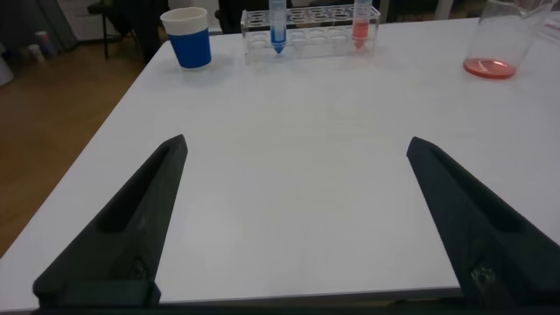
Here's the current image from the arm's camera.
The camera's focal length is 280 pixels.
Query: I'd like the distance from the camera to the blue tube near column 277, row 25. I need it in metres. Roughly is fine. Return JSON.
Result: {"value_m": 0.48}
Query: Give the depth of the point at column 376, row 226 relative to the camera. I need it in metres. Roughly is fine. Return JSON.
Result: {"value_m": 0.25}
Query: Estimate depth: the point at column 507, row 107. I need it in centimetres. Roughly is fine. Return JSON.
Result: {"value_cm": 37}
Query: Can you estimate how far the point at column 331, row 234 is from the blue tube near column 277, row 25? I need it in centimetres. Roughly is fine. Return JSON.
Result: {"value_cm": 38}
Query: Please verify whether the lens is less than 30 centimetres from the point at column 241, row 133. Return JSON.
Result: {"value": false}
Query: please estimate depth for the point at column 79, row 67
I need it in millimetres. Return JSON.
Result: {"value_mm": 2356}
